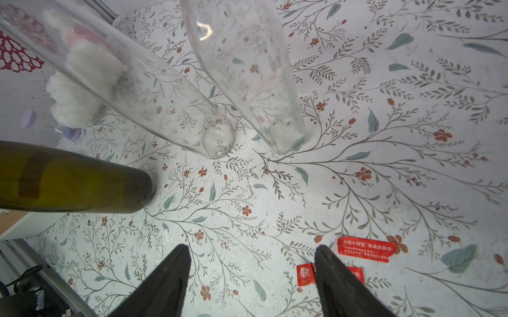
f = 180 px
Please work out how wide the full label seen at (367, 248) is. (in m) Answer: 0.021 metres
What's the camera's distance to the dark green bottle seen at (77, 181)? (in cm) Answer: 23.1 centimetres
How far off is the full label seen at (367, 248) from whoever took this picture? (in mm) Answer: 203 millimetres
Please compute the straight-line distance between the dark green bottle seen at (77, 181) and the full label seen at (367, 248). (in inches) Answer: 14.5 inches
